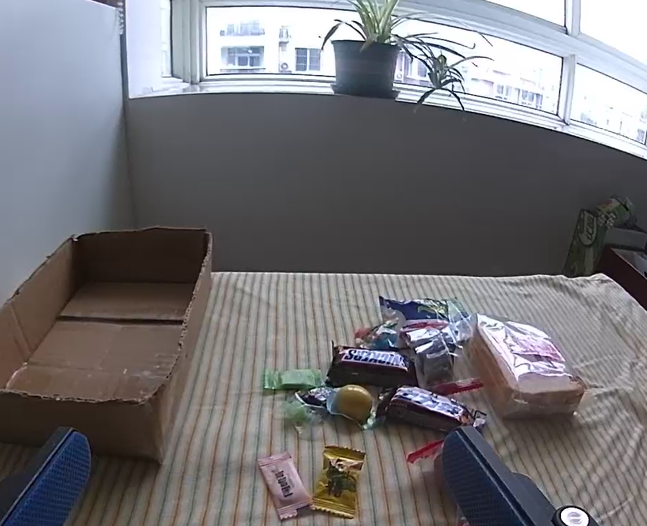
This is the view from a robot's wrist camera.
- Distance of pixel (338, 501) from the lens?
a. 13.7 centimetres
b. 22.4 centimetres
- b
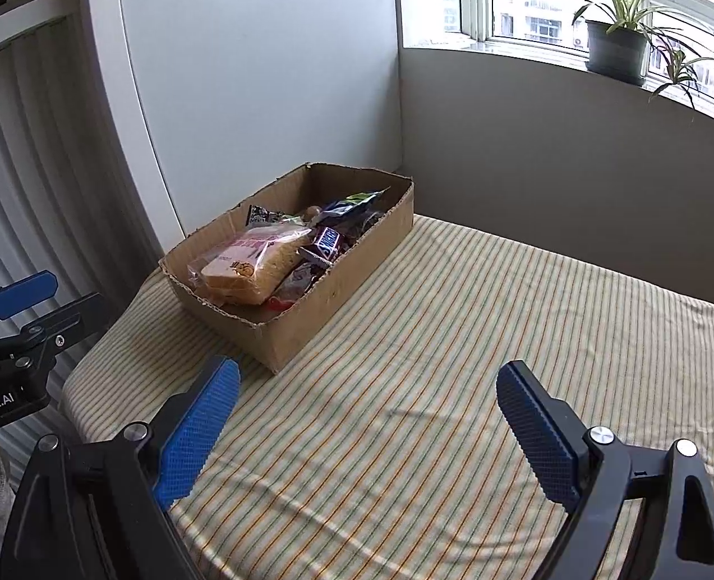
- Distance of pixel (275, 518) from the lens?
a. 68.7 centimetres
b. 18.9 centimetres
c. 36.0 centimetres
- b
